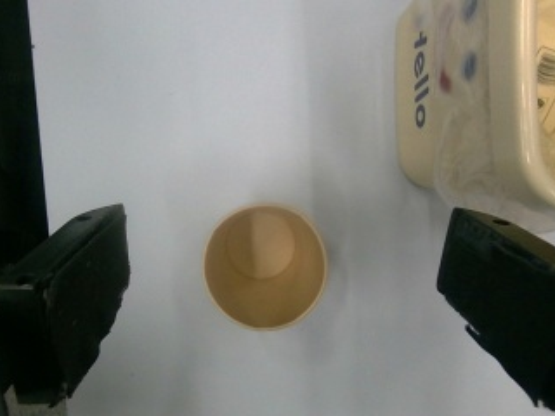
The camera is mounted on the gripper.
**Question:** How much distance separates the camera from the paper cup at 266,267?
(A) 29.4 cm (B) 60.3 cm
**Answer:** A

**Question:** How much distance separates the camera from the surface at 342,377?
(A) 31.0 cm (B) 15.3 cm (C) 62.5 cm (D) 7.6 cm
**Answer:** A

**Question:** How much distance separates the camera from the surface at 404,115?
(A) 57.1 cm (B) 27.6 cm
**Answer:** B

**Question:** How much distance separates the camera from the surface at 330,394?
(A) 142.0 cm (B) 31.0 cm (C) 51.5 cm (D) 85.5 cm
**Answer:** B

**Question:** How much distance separates the camera from the surface at 141,127?
(A) 4.8 cm (B) 28.4 cm (C) 15.7 cm (D) 8.7 cm
**Answer:** B

**Question:** How much distance separates the camera from the surface at 35,104?
(A) 45.4 cm (B) 75.0 cm (C) 27.5 cm (D) 16.6 cm
**Answer:** C

**Question:** Camera-to-surface at 167,380 range?
(A) 20.0 cm (B) 13.3 cm (C) 8.8 cm (D) 30.0 cm
**Answer:** D

